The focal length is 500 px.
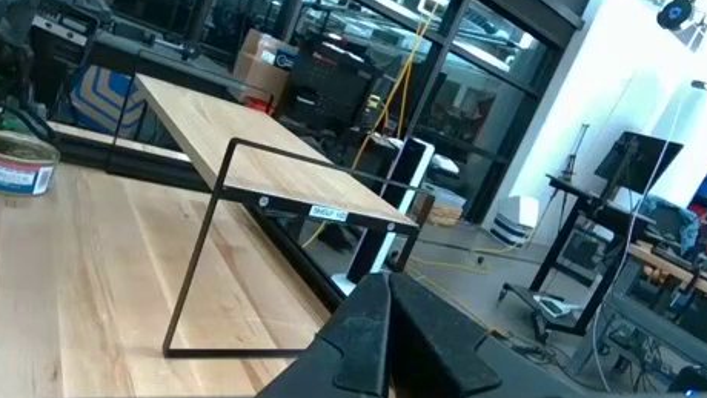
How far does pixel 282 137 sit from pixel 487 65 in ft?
14.705

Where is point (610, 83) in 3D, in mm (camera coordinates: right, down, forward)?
(2535, -1134, 4933)

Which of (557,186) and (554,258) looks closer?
(557,186)

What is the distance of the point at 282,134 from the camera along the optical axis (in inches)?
25.94

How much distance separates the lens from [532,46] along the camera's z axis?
16.062 feet

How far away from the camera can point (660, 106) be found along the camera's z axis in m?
4.659

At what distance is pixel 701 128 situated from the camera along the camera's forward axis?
4384 mm

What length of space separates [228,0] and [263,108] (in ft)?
3.495

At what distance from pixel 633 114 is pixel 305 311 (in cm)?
516.7

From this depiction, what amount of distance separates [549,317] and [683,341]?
38.92 inches

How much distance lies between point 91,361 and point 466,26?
15.186ft

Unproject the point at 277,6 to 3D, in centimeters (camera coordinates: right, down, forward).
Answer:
(-50.6, -127.5, 331.5)

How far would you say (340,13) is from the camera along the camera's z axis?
3.598m

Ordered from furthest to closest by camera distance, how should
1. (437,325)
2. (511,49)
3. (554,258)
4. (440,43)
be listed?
(511,49), (440,43), (554,258), (437,325)

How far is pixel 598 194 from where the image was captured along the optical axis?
131.64 inches

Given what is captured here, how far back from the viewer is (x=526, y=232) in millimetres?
5655

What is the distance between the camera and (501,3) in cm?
438.8

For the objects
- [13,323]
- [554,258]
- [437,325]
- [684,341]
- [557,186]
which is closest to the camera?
[437,325]

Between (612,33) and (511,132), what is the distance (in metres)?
1.345

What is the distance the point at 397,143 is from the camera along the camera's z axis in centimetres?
300.9

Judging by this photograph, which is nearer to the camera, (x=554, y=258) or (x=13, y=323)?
(x=13, y=323)

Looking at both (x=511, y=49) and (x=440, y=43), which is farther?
(x=511, y=49)

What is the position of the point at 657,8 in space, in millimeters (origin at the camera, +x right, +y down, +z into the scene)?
(2934, -1842, 4843)
